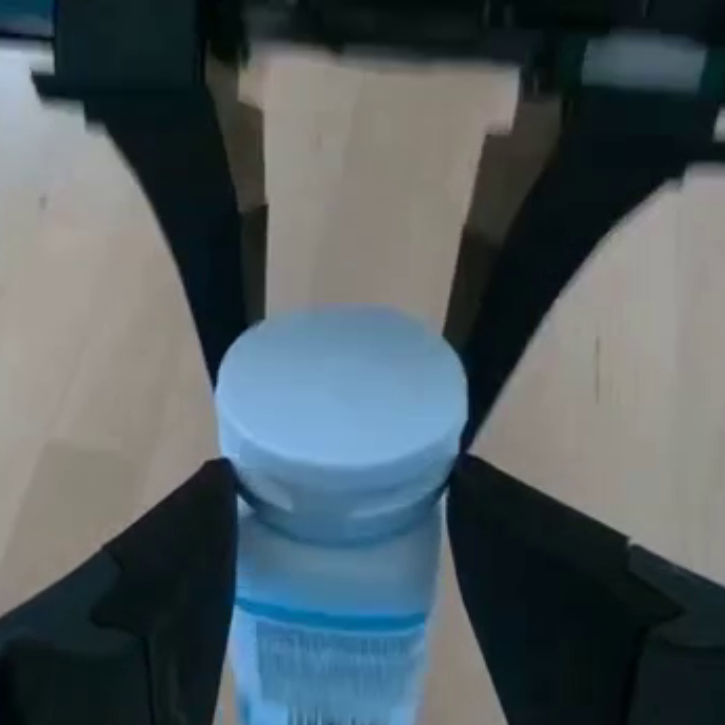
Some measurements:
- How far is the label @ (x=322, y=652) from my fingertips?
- 0.026 metres
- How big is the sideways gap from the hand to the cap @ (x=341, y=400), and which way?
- left 0.003 metres
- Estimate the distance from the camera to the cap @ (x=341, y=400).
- 0.096 metres
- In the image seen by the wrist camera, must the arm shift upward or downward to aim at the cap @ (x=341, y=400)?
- up
